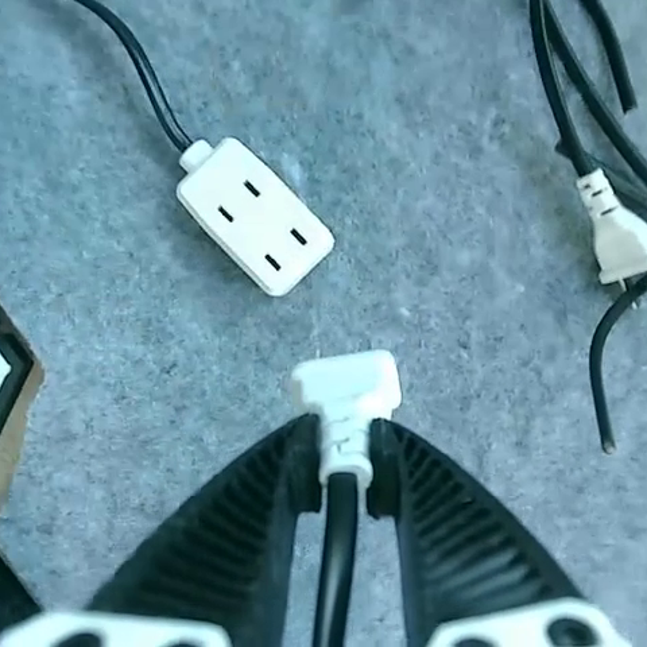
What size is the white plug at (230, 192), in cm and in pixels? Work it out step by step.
Real size ≈ 5.7 cm
Edges: (187, 149), (309, 272)
Apparent size = sqrt((309 - 187)^2 + (272 - 149)^2) = 173 px
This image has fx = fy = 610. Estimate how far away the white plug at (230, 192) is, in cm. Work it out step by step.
Depth = focal length * real size / apparent size = 610 * 5.7 / 173 = 20.1 cm
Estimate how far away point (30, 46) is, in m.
0.207
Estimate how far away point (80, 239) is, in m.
0.212
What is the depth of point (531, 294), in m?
0.226
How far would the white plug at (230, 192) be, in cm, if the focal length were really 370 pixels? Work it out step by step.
Depth = focal length * real size / apparent size = 370 * 5.7 / 173 = 12.2 cm
